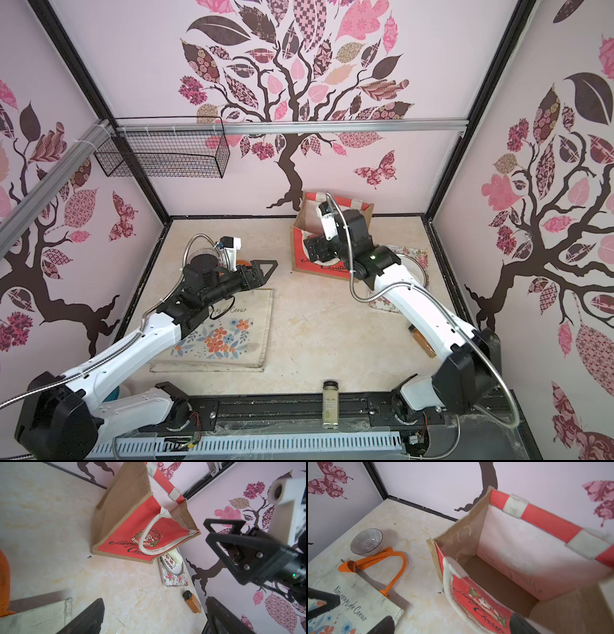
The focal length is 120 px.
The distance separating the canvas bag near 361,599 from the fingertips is 41 cm.
